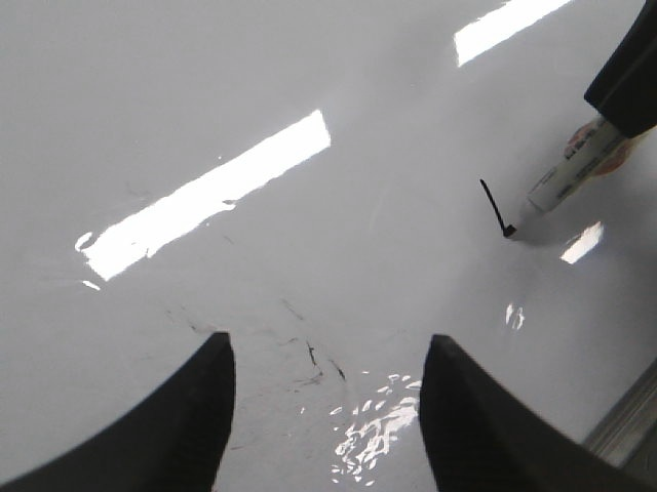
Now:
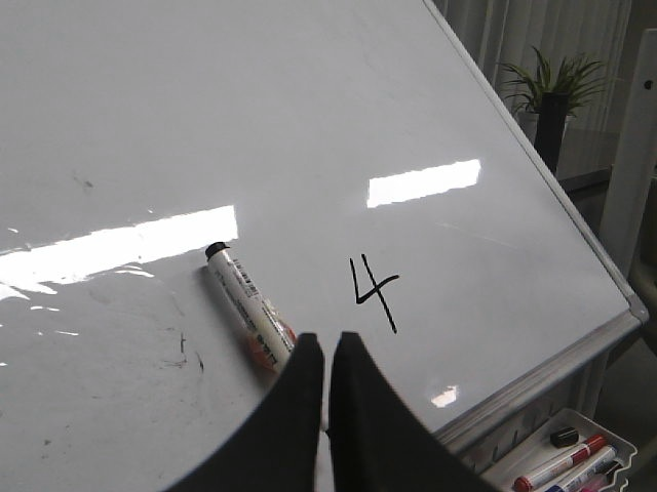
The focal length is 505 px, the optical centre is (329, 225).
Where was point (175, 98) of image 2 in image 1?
[210, 46]
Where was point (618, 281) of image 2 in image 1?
out of view
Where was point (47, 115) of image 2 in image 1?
[74, 124]
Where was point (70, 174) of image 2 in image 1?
[123, 189]
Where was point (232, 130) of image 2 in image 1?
[290, 62]
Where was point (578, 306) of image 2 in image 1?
out of view
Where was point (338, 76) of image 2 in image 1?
out of view
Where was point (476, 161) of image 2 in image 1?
out of view
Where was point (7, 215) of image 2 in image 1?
[72, 264]
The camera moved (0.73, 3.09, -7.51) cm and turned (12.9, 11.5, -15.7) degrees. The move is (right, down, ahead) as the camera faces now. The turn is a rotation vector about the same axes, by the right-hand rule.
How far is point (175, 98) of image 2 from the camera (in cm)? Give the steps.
Match in image 1: (210, 46)
Lens distortion: small
Corrected for the turn = (210, 46) rotated by (-12.9, -11.5, 15.7) degrees = (147, 120)
Shift in x = 147 - 175 = -28 px
Pixels from centre = 147 - 329 = -182 px
Depth = (focal length * move right - pixels from centre * move ahead) / shift = (505 * 0.73 - (-182) * (-7.51)) / (-28) = (368.65 - 1366.82) / (-28) = -998.17 / (-28) = 35.6 cm
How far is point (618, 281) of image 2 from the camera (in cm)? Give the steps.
Match in image 1: out of view, so can't triangulate
Depth by eye: about 55.3 cm
